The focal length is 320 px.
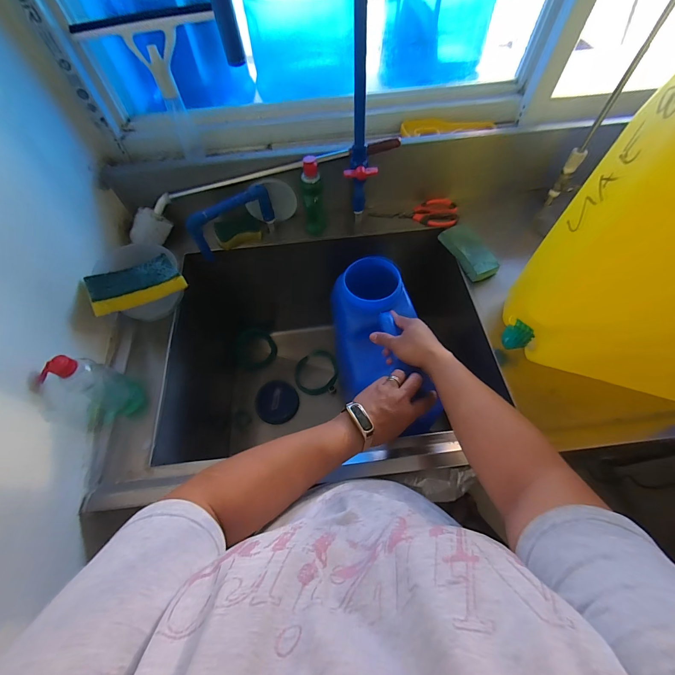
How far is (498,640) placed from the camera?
0.547 ft

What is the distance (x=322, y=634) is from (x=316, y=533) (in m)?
0.078

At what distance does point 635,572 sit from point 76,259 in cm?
77.5

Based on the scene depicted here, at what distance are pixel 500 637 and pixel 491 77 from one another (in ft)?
6.451

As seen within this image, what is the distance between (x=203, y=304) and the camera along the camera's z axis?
0.773m

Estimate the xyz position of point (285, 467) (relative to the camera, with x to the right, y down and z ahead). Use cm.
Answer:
(-5.8, 14.4, 35.9)

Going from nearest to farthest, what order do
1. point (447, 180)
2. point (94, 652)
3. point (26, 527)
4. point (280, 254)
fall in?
1. point (94, 652)
2. point (26, 527)
3. point (447, 180)
4. point (280, 254)

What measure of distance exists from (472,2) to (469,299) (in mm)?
603

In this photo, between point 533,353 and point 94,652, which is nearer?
point 94,652

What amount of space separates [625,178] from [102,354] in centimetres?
77.8

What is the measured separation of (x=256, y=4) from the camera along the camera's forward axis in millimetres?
662

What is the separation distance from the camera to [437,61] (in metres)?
0.770

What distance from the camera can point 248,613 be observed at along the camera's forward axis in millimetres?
180

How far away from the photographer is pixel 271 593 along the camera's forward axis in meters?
0.194

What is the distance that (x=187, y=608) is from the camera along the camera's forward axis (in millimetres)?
195

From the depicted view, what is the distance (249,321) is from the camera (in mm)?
978

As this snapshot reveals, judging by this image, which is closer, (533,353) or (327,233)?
(533,353)

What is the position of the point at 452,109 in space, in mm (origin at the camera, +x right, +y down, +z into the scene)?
(263, -521, 740)

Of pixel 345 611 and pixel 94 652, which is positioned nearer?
pixel 94 652

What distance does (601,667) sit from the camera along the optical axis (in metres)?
0.151

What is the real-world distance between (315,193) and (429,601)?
68.1 centimetres

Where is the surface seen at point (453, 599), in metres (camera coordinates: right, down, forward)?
(0.067, 0.150, 0.186)

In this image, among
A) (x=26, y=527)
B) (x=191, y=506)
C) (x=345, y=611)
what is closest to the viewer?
(x=345, y=611)
